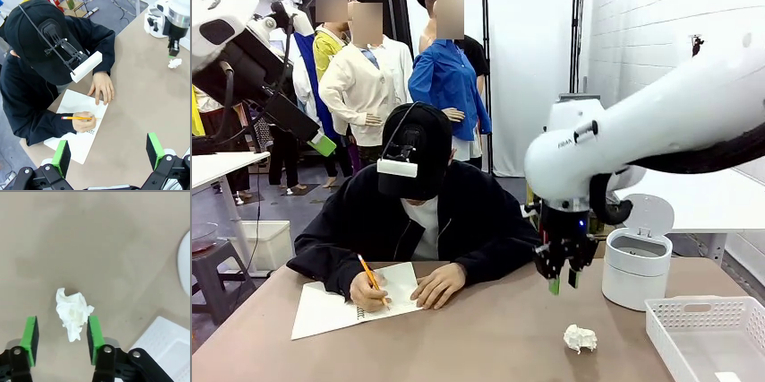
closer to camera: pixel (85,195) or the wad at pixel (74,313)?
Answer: Pixel (85,195).
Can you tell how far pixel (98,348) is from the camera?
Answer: 108mm.
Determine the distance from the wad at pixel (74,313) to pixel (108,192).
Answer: 163mm.
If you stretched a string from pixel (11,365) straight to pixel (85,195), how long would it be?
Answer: 198mm.
